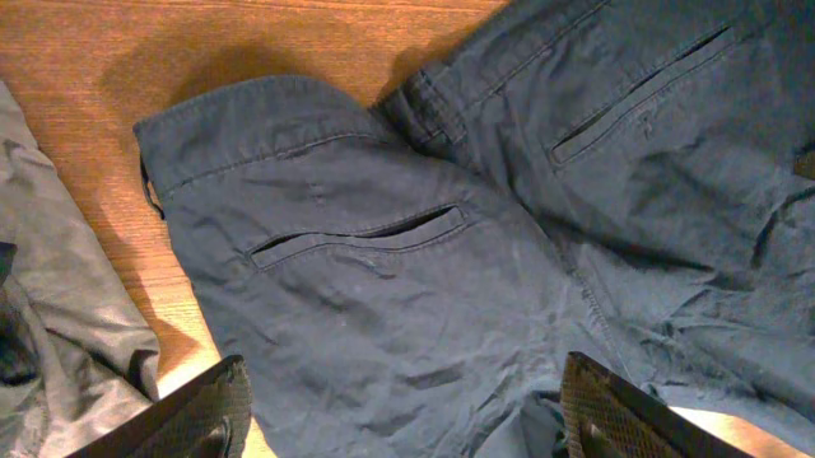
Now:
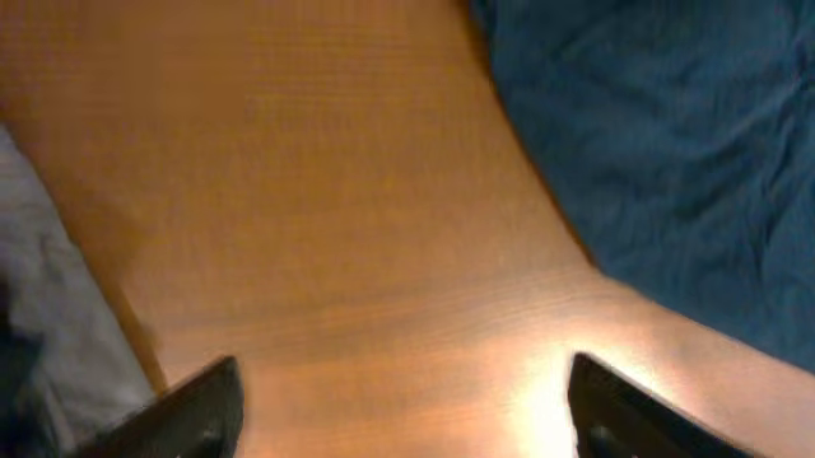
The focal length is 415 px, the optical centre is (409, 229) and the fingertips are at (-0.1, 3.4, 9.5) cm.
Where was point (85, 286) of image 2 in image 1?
[58, 195]
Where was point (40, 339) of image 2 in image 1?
[10, 244]
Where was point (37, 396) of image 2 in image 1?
[15, 304]
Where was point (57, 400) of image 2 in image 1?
[36, 314]
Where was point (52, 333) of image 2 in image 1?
[26, 244]
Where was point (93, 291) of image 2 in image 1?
[69, 204]
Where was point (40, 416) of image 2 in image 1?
[18, 329]
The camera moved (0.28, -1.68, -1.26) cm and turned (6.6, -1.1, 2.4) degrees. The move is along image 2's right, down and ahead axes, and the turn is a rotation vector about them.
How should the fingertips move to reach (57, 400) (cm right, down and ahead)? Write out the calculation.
Match in image 1: (36, 314)
Lens distortion: small
With the camera's turn undone = (36, 314) rotated by (-6.6, 1.1, -2.4) degrees = (43, 379)
Parallax in y = 379 - 400 = -21 px
Pixels from centre = 379 - 229 = 150 px
Depth = (focal length · move down - pixels from centre · move ahead) / parallax = (415 · (-1.68) - 150 · (-1.26)) / (-21) = (-697.2 - (-189)) / (-21) = -508.2 / (-21) = 24.2 cm
Right of the camera ≈ -20.8 cm
Down from the camera ≈ 10.1 cm
From the fingertips = (right, down, depth) - fingertips = (-20.8, 10.1, 24.2) - (-0.1, 3.4, 9.5) = (-20.7, 6.7, 14.7) cm
Would the fingertips close on that exact spot? no
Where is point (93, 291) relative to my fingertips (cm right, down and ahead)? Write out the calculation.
Match in image 1: (69, 204)
Lens distortion: small
With the camera's turn undone = (69, 204) rotated by (-6.6, 1.1, -2.4) degrees = (82, 266)
Parallax in y = 266 - 291 = -25 px
Pixels from centre = 266 - 229 = 37 px
Depth = (focal length · move down - pixels from centre · move ahead) / parallax = (415 · (-1.68) - 37 · (-1.26)) / (-25) = (-697.2 - (-46.62)) / (-25) = -650.58 / (-25) = 26.0 cm
Right of the camera ≈ -20.1 cm
Down from the camera ≈ 4.0 cm
From the fingertips = (right, down, depth) - fingertips = (-20.1, 4.0, 26.0) - (-0.1, 3.4, 9.5) = (-20.0, 0.6, 16.5) cm
Would the fingertips close on that exact spot? no
